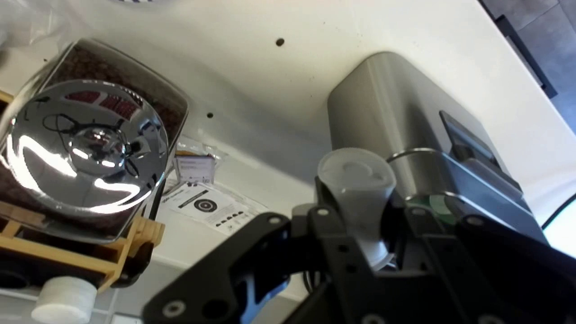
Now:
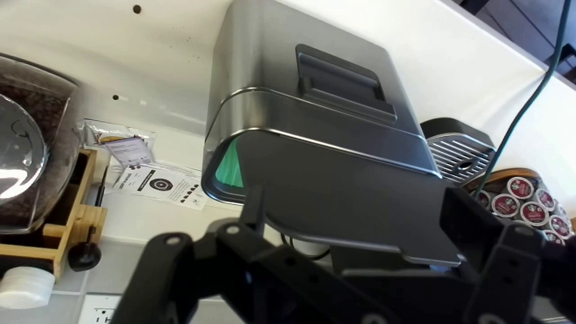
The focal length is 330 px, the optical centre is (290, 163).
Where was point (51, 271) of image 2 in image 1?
[98, 285]
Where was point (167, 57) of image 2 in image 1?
[282, 89]
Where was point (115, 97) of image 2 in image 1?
[209, 115]
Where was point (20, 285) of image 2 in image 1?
[66, 299]
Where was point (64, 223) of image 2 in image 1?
[125, 235]
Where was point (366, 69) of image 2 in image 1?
[482, 143]
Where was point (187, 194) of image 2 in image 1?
[226, 219]
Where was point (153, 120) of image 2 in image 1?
[233, 143]
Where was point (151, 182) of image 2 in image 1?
[196, 202]
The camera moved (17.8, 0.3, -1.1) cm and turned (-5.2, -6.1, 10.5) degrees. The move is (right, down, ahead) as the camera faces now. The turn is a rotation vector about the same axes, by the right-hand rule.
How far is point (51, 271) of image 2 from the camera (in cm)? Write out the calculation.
Match in image 1: (98, 285)
Lens distortion: small
Corrected for the turn = (98, 285) rotated by (5.2, 6.1, -10.5) degrees = (168, 274)
Parallax in x = 168 - 51 = 117 px
Pixels from centre = 168 - 290 = -122 px
Depth = (focal length × move right - pixels from centre × move ahead) / parallax = (330 × 17.8 - (-122) × (-1.1)) / 117 = (5874 - 134.2) / 117 = 5739.8 / 117 = 49.1 cm
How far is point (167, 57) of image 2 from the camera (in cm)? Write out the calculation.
Match in image 1: (282, 89)
Lens distortion: small
Corrected for the turn = (282, 89) rotated by (5.2, 6.1, -10.5) degrees = (301, 56)
Parallax in x = 301 - 167 = 134 px
Pixels from centre = 301 - 290 = 11 px
Depth = (focal length × move right - pixels from centre × move ahead) / parallax = (330 × 17.8 - 11 × (-1.1)) / 134 = (5874 - (-12.1)) / 134 = 5886.1 / 134 = 43.9 cm
